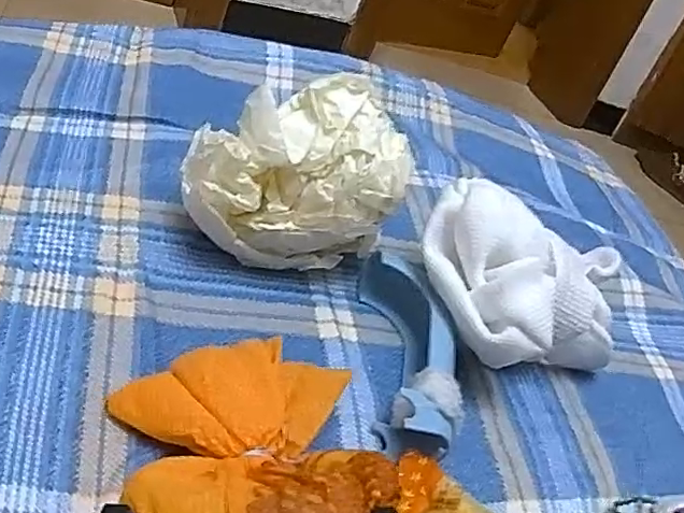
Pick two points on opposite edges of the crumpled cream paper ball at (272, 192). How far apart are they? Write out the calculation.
True span ≈ 6.4 cm
Opposite edges: (204, 234), (390, 120)
Span in pixels = √((390 − 204)² + (234 − 120)²) = 218 px
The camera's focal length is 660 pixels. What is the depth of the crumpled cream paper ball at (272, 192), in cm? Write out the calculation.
Depth = focal length × true span / span in pixels = 660 × 6.4 / 218 = 19.4 cm
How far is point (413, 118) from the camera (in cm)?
30.3
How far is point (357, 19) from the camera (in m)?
1.660
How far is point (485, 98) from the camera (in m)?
1.926
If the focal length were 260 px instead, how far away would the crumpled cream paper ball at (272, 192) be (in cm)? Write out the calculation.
Depth = focal length × true span / span in pixels = 260 × 6.4 / 218 = 7.6 cm
